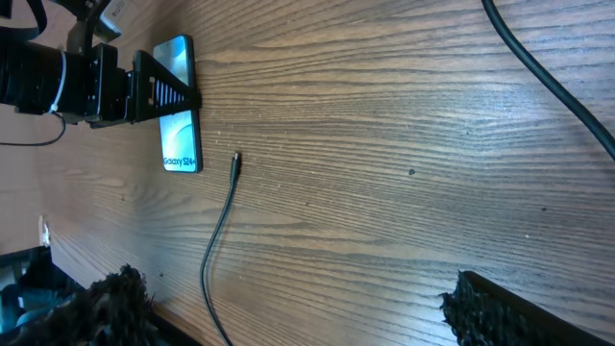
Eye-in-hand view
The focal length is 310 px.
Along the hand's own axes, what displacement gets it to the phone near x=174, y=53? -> Left 6.1 inches, up 1.8 inches and forward 12.5 inches.
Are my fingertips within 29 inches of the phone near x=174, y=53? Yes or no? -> Yes.
